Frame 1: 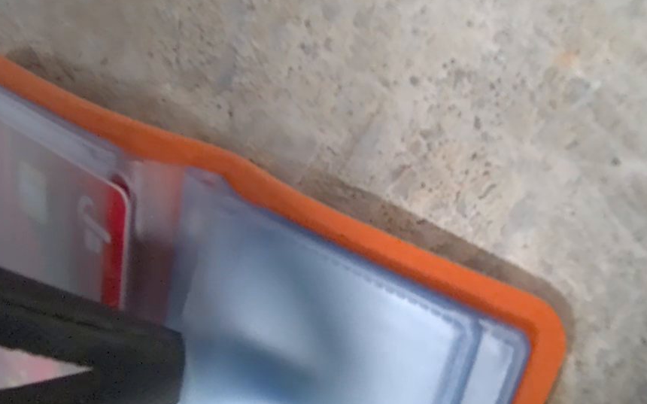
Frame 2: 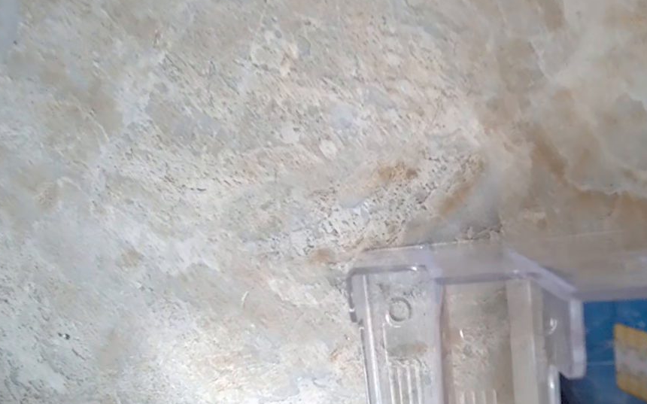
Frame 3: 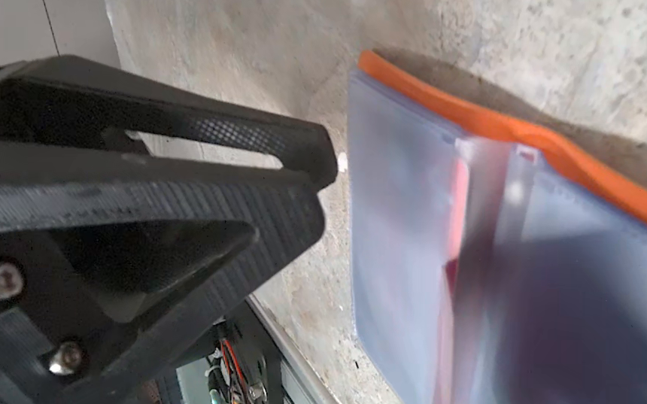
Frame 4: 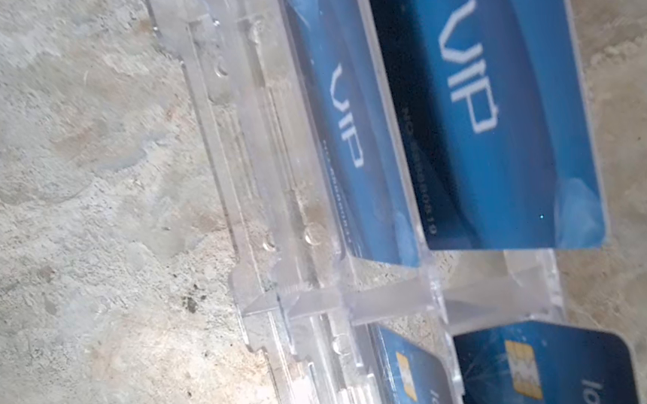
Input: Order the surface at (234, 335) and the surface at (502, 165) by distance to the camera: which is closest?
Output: the surface at (502, 165)
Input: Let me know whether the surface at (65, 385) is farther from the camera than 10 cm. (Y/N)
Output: Y
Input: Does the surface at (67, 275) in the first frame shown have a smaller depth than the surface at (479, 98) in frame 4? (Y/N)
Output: N
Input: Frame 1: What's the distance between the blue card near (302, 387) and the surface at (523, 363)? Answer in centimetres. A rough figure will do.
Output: 4 cm
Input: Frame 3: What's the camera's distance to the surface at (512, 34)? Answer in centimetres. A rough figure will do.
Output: 11 cm
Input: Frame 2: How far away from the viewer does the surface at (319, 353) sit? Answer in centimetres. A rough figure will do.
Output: 17 cm
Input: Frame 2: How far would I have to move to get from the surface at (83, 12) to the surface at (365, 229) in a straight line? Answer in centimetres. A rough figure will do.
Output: 11 cm
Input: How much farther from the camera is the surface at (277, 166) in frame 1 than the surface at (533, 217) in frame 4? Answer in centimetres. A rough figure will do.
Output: 2 cm
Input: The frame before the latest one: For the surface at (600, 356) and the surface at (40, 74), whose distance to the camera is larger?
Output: the surface at (40, 74)
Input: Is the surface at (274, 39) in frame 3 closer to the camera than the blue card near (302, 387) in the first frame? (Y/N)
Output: N
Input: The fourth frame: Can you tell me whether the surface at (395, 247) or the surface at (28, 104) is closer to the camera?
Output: the surface at (395, 247)
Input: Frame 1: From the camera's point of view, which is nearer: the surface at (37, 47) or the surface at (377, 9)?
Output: the surface at (377, 9)
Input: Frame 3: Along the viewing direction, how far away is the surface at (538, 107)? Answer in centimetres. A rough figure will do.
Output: 11 cm
